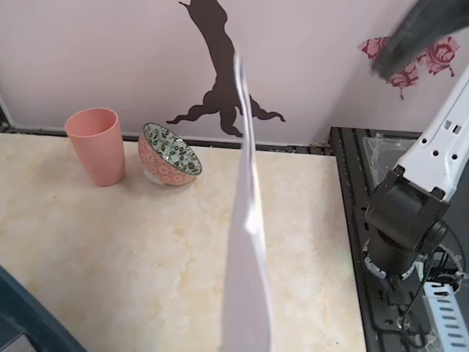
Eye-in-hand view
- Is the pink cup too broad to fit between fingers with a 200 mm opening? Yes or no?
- no
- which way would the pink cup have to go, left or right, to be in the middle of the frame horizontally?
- right
